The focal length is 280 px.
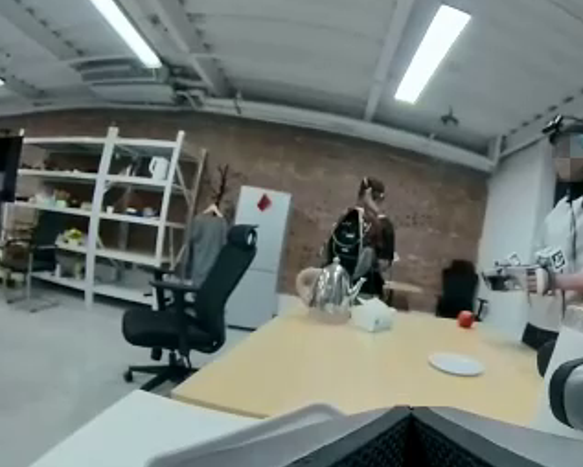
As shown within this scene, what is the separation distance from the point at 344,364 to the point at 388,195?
3.187 metres

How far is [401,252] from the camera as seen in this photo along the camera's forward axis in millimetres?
3417

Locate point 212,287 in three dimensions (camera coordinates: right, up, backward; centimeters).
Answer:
(-50.8, -33.0, -184.0)

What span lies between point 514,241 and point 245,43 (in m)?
3.609

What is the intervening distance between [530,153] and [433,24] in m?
2.111

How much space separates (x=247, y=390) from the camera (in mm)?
469

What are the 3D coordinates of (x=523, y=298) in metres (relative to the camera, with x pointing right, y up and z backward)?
(2.331, -0.653, -2.126)

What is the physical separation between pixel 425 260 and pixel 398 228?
572mm

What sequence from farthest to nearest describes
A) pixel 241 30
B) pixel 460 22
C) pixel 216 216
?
1. pixel 216 216
2. pixel 241 30
3. pixel 460 22

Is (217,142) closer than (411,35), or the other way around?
(411,35)

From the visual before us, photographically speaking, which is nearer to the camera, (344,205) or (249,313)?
(249,313)

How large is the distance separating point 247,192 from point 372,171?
158.6 centimetres

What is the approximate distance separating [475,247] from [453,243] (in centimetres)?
35.6

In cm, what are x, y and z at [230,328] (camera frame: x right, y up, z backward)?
(-69.9, -100.4, -309.5)

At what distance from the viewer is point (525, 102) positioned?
205.5cm

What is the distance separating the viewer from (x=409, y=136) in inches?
122.48

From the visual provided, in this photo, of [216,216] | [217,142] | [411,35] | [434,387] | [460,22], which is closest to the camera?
[434,387]

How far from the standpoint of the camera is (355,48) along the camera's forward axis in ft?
7.801

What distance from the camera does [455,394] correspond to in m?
0.449

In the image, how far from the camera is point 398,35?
71.74 inches

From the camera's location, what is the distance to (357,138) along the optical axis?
3.568 metres

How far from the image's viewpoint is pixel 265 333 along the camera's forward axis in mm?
794

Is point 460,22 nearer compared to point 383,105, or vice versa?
point 460,22
